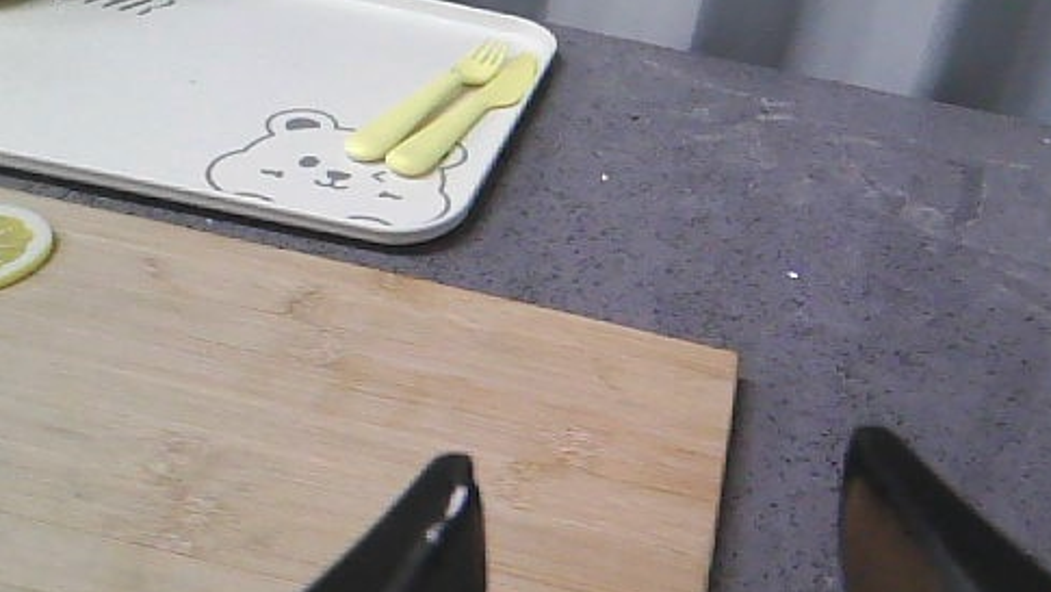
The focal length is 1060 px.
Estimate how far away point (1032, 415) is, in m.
0.461
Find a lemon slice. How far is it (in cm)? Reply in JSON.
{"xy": [9, 241], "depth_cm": 41.7}
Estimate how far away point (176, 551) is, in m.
0.319
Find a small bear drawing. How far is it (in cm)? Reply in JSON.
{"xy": [297, 168], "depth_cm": 52.5}
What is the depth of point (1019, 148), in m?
0.686
